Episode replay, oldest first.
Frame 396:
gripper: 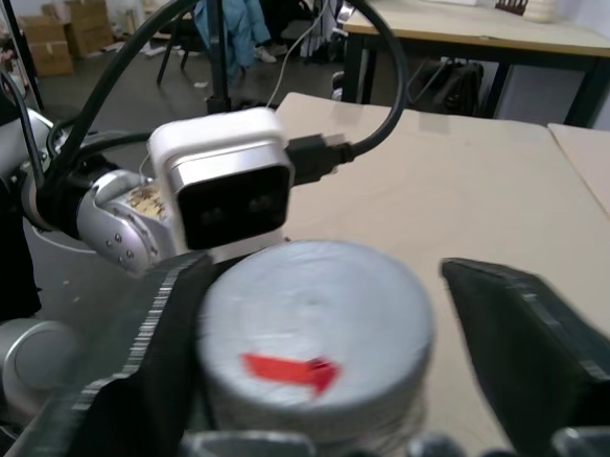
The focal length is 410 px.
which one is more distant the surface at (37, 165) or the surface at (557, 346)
the surface at (37, 165)

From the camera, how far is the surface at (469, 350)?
8.9 cm

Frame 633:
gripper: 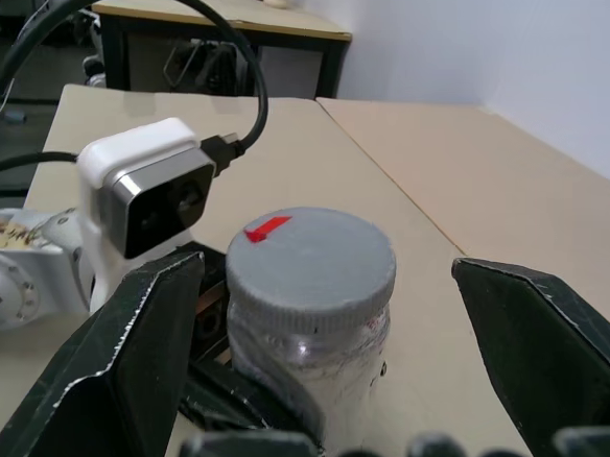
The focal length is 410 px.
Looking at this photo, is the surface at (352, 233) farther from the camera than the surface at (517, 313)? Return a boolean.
true

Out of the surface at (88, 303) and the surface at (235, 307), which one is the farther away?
the surface at (88, 303)

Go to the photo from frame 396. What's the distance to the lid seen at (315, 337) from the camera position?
7.8 cm

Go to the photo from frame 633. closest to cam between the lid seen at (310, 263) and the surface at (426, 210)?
the lid seen at (310, 263)

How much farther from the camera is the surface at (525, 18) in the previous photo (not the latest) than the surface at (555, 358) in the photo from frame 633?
113.9 cm

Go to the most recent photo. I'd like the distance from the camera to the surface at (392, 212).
45.7 cm

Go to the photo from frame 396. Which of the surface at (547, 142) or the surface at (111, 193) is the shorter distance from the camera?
the surface at (111, 193)

